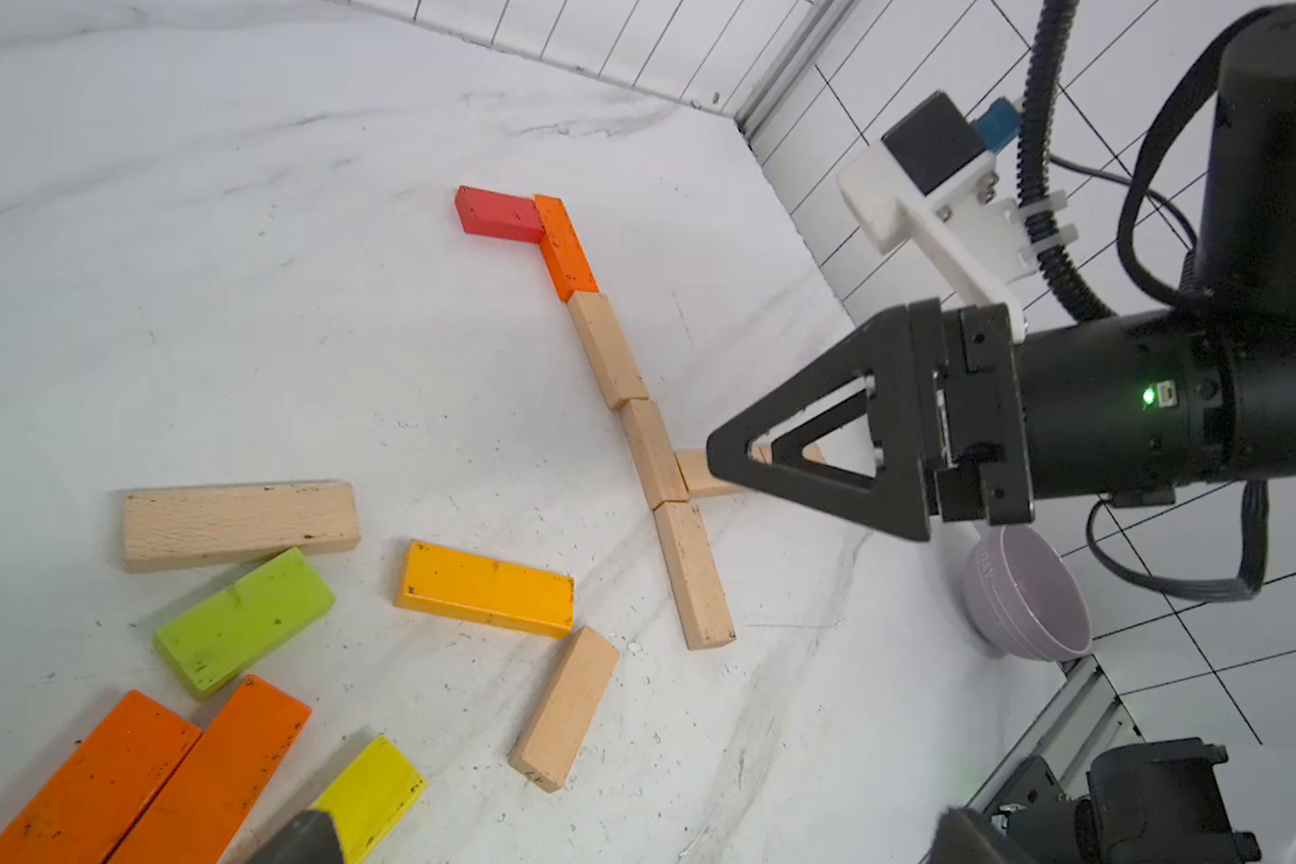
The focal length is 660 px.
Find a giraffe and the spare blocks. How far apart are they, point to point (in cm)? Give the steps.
Giraffe: pixel (609, 347), depth ≈ 46.9 cm
Spare blocks: pixel (486, 589), depth ≈ 33.1 cm
Offset across the image ≈ 14.9 cm
Depth offset = 46.9 − 33.1 = 13.8 cm
Distance = √(offset across the image² + depth offset²) = √(14.9² + 13.8²) = 20.3 cm
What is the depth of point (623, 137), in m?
0.648
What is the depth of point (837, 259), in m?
0.801
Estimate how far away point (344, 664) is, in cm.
29.2
